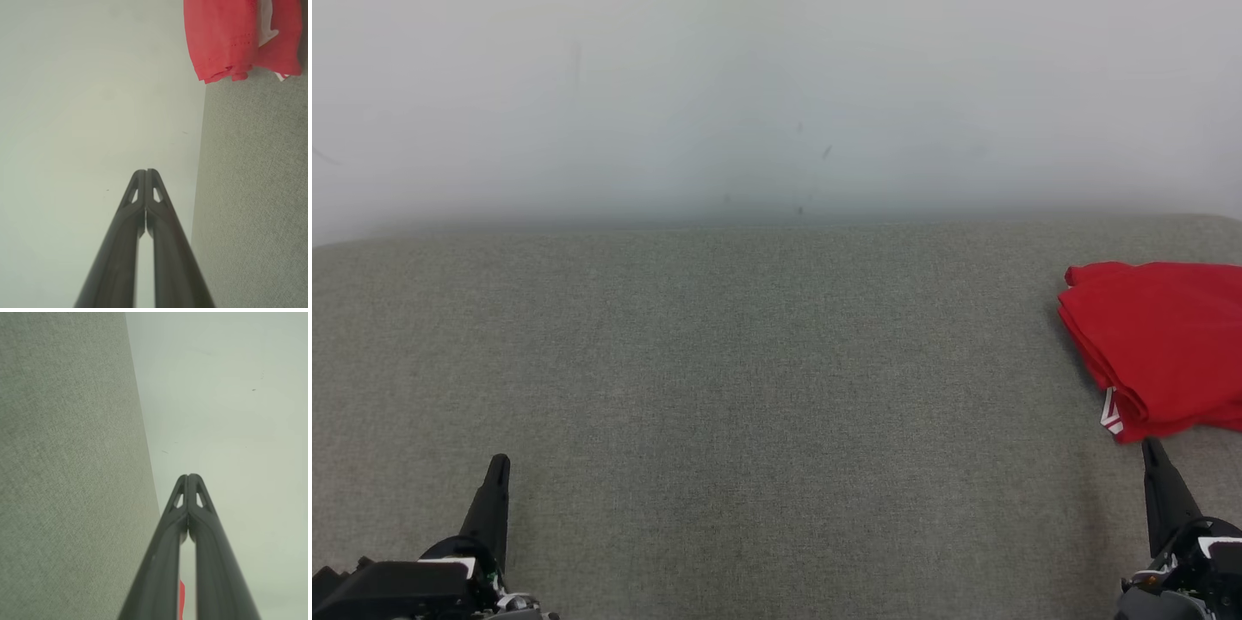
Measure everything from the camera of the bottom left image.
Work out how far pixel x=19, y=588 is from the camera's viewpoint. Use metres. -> About 0.170 metres
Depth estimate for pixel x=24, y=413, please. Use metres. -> About 0.176 metres
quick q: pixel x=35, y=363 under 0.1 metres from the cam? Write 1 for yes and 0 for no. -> 0
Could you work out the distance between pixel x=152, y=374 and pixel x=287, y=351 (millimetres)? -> About 313 millimetres
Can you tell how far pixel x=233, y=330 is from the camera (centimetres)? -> About 44.0 centimetres
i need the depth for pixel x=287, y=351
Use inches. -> About 16.7 inches
